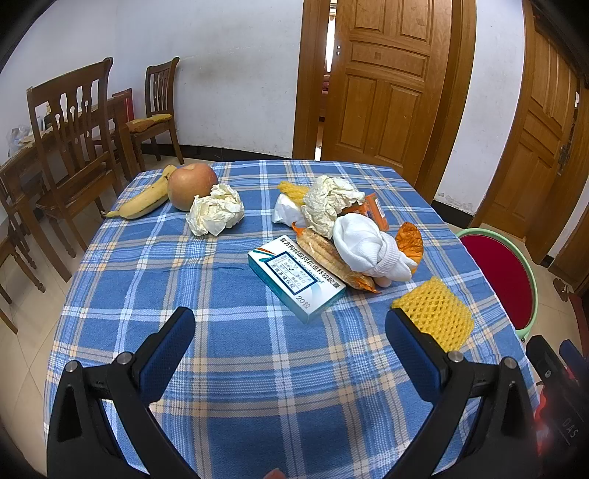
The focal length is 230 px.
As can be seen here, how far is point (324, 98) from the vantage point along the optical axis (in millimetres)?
1476

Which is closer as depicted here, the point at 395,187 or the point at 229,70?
the point at 395,187

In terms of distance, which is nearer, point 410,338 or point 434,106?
point 410,338

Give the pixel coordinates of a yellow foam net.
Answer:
[436, 313]

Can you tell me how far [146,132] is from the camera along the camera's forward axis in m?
1.185

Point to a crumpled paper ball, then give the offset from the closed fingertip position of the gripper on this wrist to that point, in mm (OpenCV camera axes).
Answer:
(215, 210), offset (-87, -73, 117)

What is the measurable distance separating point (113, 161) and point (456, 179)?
1885 mm

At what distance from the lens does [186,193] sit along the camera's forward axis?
259 mm

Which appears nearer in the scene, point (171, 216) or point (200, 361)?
point (200, 361)

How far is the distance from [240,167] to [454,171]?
131.7 cm

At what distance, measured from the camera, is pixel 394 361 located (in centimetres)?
16.5

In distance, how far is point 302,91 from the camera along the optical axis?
112.2 centimetres

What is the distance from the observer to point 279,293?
0.203 m

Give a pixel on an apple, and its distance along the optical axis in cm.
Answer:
(191, 186), 25.9 cm

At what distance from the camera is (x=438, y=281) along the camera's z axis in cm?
21.0

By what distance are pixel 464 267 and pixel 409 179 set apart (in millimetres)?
1417

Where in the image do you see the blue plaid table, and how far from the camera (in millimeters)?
(228,354), 165 millimeters

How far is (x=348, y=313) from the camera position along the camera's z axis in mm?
201

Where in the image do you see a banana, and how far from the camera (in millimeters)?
(142, 201), 268 millimeters

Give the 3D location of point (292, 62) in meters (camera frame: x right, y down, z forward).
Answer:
(0.001, -1.059, 1.015)

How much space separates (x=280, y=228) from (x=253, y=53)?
54.91 inches

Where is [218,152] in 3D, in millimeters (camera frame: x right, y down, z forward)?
(-584, -722, 1624)

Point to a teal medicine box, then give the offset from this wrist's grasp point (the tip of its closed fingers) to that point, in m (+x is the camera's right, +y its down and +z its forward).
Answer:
(296, 278), offset (0.005, -0.004, 0.073)
